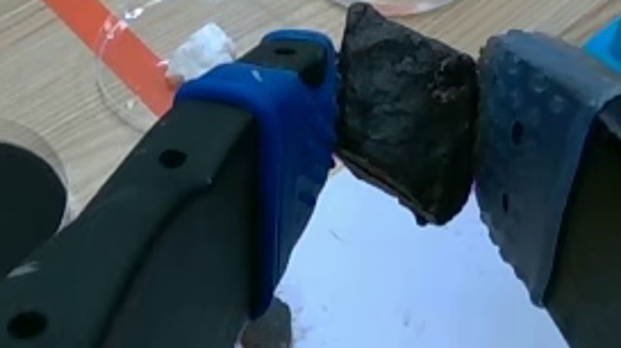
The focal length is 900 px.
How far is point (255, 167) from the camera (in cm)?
11.7
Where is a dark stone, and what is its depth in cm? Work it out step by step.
Location: (406, 87)
Edge pixels: (400, 200), (411, 30)
Size in pixels = sqrt((411 - 400)**2 + (200 - 30)**2) = 170 px
Real size ~ 2.8 cm
Distance = focal length * real size / size in pixels = 900 * 2.8 / 170 = 14.8 cm
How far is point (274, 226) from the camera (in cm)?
12.2
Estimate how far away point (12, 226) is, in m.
0.339
